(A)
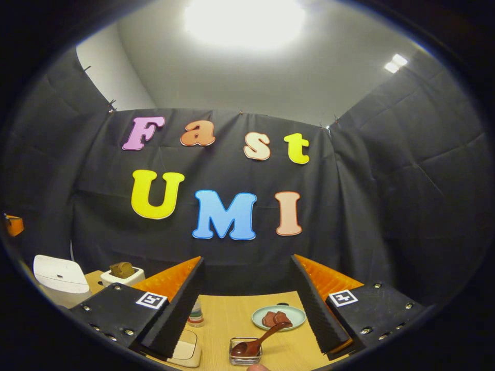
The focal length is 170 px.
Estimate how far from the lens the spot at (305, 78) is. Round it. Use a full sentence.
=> Relative to the camera, the spot at (305, 78) sits at a depth of 173 cm.
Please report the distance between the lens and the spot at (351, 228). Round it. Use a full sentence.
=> The spot at (351, 228) appears at a camera distance of 80 cm.
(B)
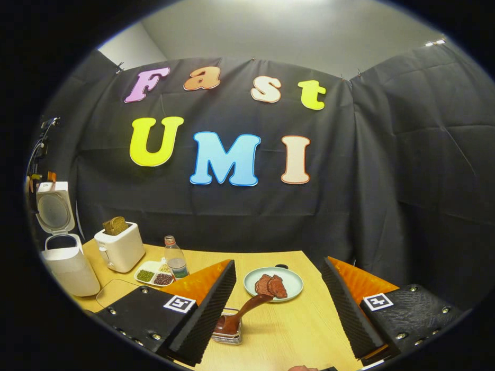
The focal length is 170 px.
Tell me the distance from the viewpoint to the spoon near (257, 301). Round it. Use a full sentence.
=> Measured from the camera, the spoon near (257, 301) is 25 cm away.
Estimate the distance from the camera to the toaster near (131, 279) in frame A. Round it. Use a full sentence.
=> From where the picture was taken, the toaster near (131, 279) in frame A is about 42 cm away.
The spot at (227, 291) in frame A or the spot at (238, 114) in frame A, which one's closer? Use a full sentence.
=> Weighing the spot at (238, 114) in frame A against the spot at (227, 291) in frame A for camera distance, the nearer is the spot at (227, 291) in frame A.
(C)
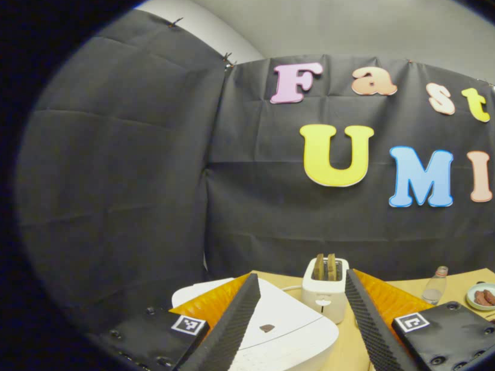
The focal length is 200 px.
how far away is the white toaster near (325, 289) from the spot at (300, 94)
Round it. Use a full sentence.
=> A string stretched from the spot at (300, 94) to the white toaster near (325, 289) would measure 99 cm.
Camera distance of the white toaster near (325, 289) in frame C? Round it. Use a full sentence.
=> The white toaster near (325, 289) in frame C has a depth from the camera of 37 cm.
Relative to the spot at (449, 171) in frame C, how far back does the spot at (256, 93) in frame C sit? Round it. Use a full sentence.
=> Subtracting the depth of the spot at (449, 171) in frame C from that of the spot at (256, 93) in frame C gives 49 cm.
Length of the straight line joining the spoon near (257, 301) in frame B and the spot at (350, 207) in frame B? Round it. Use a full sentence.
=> The straight-line distance between the spoon near (257, 301) in frame B and the spot at (350, 207) in frame B is 82 cm.
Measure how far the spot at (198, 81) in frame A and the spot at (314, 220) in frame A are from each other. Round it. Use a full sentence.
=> The Euclidean distance from the spot at (198, 81) in frame A to the spot at (314, 220) in frame A measures 266 cm.
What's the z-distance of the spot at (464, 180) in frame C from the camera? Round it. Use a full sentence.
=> In camera coordinates, the spot at (464, 180) in frame C has a depth of 46 cm.
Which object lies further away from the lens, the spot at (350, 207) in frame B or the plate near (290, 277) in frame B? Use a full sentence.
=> Of the spot at (350, 207) in frame B and the plate near (290, 277) in frame B, the one with the larger depth is the spot at (350, 207) in frame B.
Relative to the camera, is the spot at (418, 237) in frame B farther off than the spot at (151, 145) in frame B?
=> no
